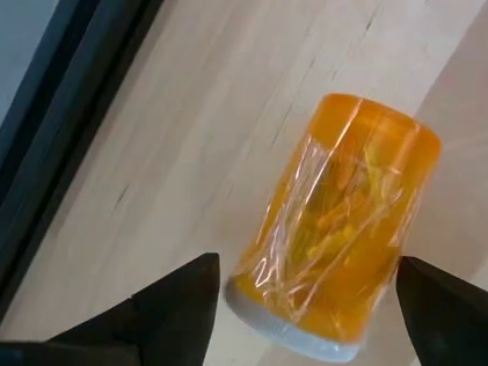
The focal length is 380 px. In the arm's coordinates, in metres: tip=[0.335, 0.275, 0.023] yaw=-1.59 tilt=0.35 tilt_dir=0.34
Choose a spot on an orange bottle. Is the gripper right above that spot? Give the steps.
Orange bottle: at (335, 217)
Spot straight below the gripper: (310, 274)
Gap right in the picture ~ 0.007 m
Gap up in the picture ~ 0.017 m
Picture right, in the arm's axes = (cos(yaw), sin(yaw)) = (cos(-1.59), sin(-1.59)) = (-0.019, -1.000)
Picture up, in the arm's axes = (-sin(yaw), cos(yaw)) = (1.000, -0.019)
Move = gap right * picture right + gap up * picture up = 0.007 * (-0.019, -1.000) + 0.017 * (1.000, -0.019) = (0.017, -0.007) m
Goal = tip + move = (0.335, 0.275) + (0.017, -0.007) = (0.352, 0.268) m
Length of the move = sqrt(0.017**2 + (-0.007)**2) = 0.018 m
Lined up (within 0.02 m)? 0.018 < 0.02, so yes
